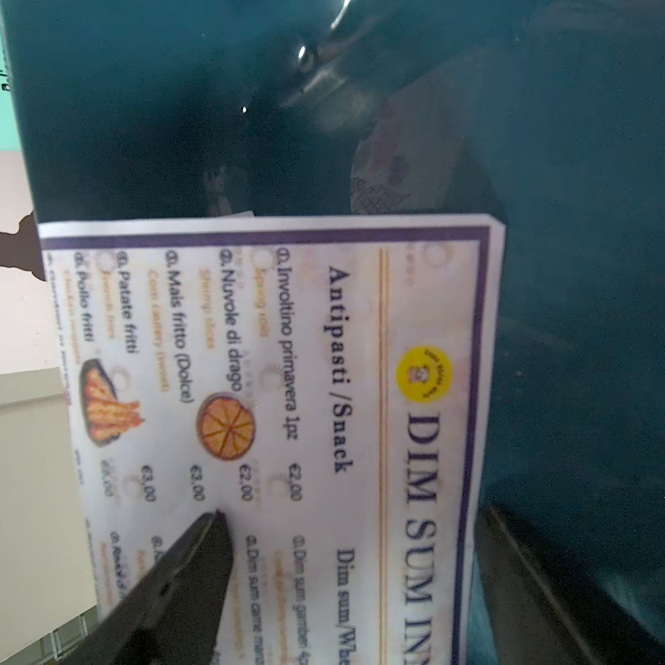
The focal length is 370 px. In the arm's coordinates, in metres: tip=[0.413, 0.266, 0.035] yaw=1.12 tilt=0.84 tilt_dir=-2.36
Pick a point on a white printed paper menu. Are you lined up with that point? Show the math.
White printed paper menu: pixel (275, 354)
Where the gripper would land if lowered straight down: (355, 532)
Gap right in the image: about -0.012 m
Gap up in the image: about 0.044 m
Image right, in the arm's axes = (cos(yaw), sin(yaw)) = (cos(1.12), sin(1.12)) = (0.436, 0.900)
Image up, in the arm's axes = (-sin(yaw), cos(yaw)) = (-0.900, 0.436)
Move = gap right * image right + gap up * image up = -0.012 * (0.436, 0.900) + 0.044 * (-0.900, 0.436) = (-0.045, 0.008) m
New position = tip + move = (0.413, 0.266) + (-0.045, 0.008) = (0.368, 0.274) m
Distance to move = sqrt((-0.045)^2 + 0.008^2) = 0.046 m
Lined up (within 0.02 m)? 0.046 >= 0.02, so no
